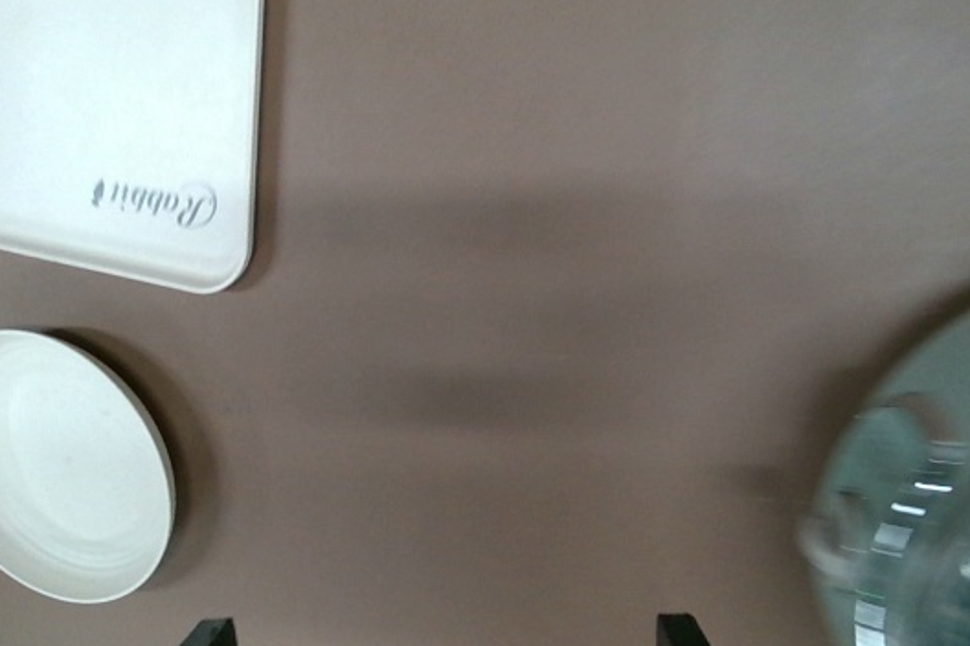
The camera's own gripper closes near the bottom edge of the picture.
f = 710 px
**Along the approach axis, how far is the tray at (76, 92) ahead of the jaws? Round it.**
0.27 m

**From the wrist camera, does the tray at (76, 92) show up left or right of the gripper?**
left

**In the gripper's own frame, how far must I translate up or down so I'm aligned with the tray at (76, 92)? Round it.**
up: 0.19 m

